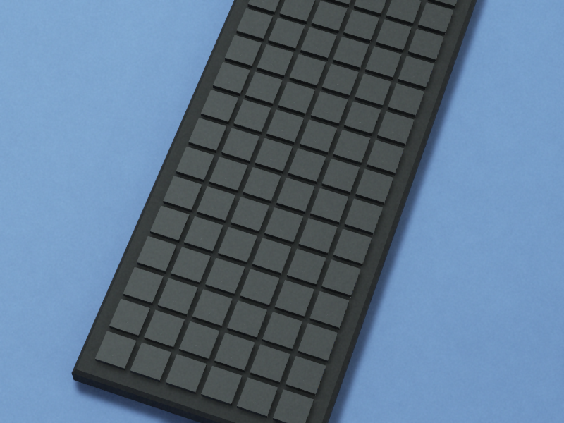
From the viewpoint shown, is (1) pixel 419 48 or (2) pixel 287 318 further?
(1) pixel 419 48

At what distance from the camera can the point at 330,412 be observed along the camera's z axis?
794 mm

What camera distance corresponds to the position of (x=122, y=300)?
814 millimetres

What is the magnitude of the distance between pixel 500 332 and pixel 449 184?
0.090 meters

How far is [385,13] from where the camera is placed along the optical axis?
0.900m

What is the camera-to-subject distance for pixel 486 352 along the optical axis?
2.696 feet

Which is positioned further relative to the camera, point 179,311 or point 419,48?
point 419,48

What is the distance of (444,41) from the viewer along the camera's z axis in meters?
0.891

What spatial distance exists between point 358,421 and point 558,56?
0.250m

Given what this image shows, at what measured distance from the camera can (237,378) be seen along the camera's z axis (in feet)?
2.610

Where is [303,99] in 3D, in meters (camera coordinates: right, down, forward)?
(0.012, -0.062, 0.870)

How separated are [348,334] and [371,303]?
30 millimetres

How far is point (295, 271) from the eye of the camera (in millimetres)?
823

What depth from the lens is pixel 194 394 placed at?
0.795 metres

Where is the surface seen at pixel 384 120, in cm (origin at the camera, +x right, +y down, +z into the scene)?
(5.6, -4.9, 86.4)

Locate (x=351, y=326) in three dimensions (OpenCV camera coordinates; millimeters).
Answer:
(36, 59, 812)

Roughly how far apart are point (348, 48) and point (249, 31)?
5.7 cm

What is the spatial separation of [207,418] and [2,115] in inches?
8.53

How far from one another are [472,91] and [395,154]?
7.1 centimetres

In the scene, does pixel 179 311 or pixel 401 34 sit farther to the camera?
pixel 401 34

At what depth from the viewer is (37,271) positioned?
840mm
